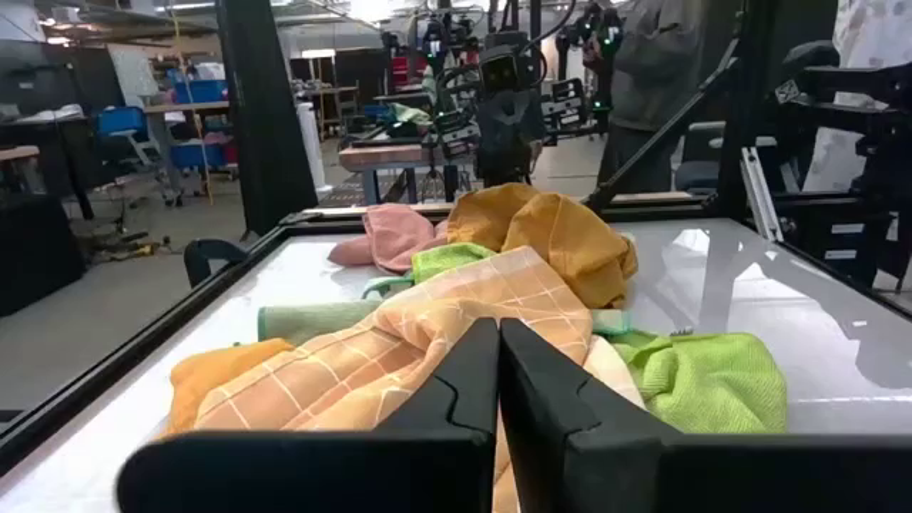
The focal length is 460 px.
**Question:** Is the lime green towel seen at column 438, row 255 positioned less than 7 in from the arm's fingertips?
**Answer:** No.

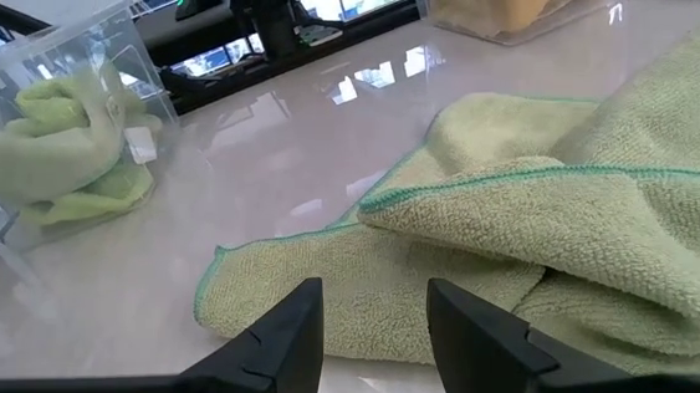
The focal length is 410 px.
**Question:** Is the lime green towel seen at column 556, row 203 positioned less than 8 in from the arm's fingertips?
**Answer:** Yes.

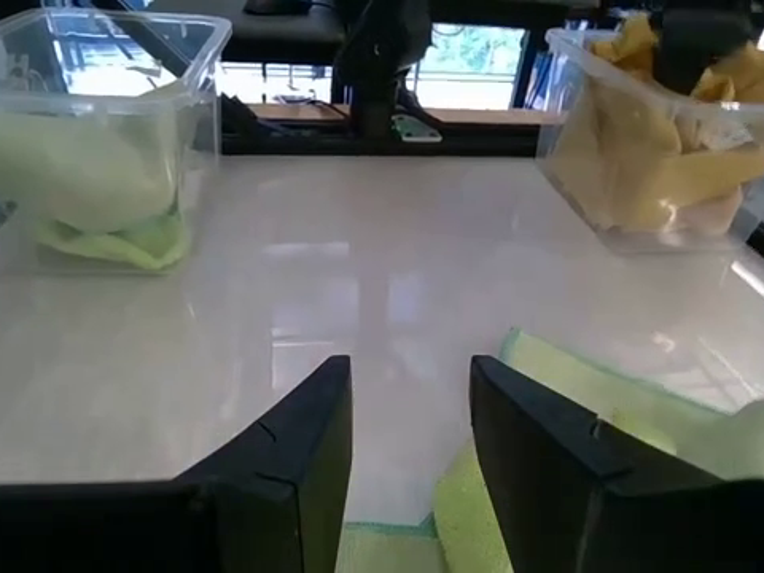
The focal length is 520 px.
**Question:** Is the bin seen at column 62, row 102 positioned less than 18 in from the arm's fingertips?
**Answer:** Yes.

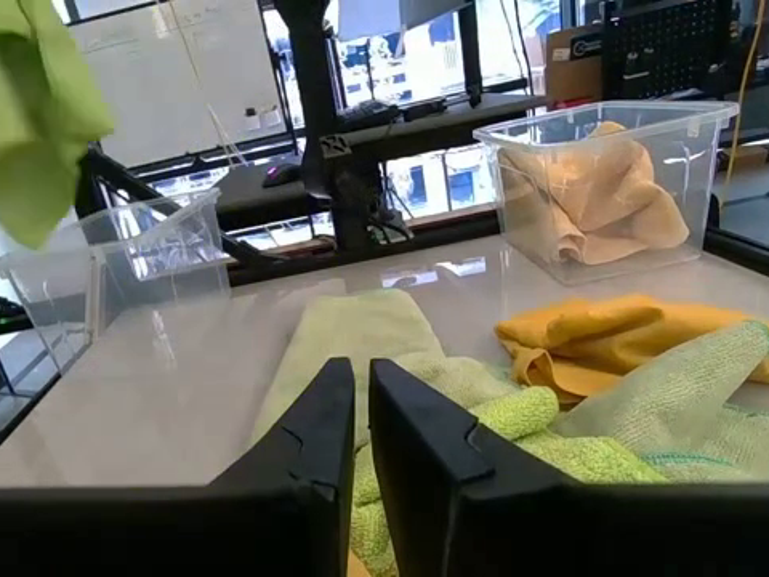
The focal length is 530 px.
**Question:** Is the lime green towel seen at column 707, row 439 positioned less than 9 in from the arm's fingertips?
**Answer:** No.

